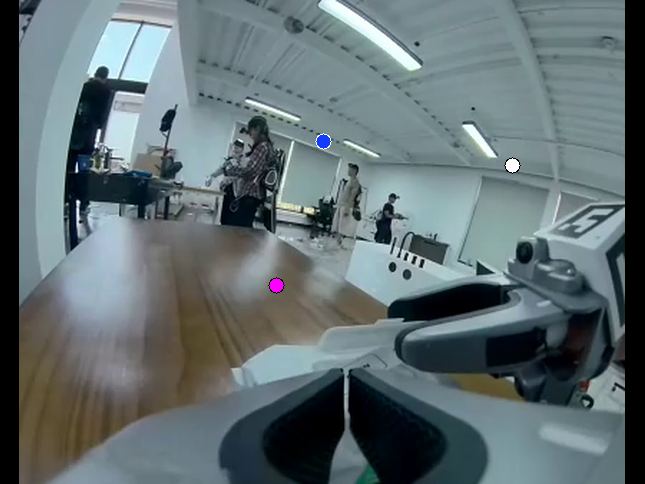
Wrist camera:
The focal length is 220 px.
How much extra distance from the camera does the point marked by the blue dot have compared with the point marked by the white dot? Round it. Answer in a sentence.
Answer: Compared with the point marked by the white dot, the point marked by the blue dot is farther from the lens by 5 feet.
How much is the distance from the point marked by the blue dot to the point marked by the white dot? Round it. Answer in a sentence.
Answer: The distance separating the point marked by the blue dot and the point marked by the white dot is roughly 13 feet.
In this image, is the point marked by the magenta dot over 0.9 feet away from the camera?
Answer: Yep.
